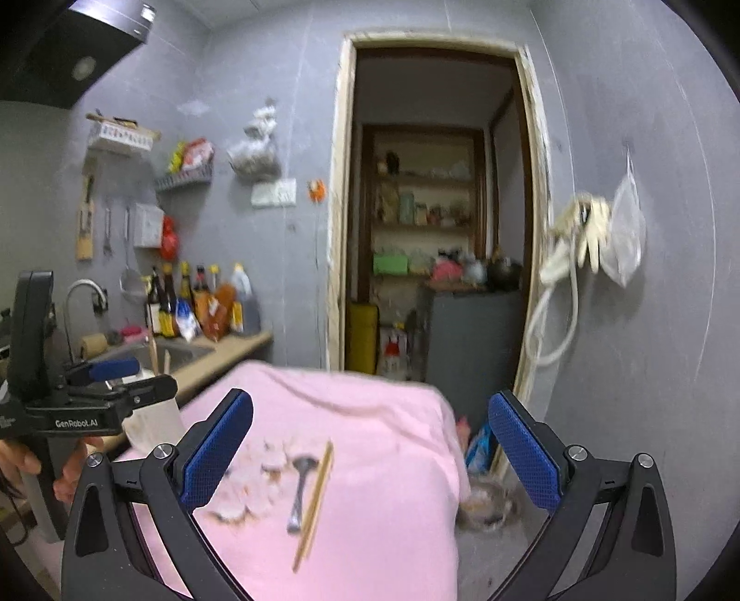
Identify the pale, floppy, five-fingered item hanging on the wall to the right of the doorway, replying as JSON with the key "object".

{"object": "rubber glove"}

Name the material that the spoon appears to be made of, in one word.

Metal

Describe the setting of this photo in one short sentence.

It is a kitchen with grey walls and an open doorway to another room.

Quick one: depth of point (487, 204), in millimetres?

1874 mm

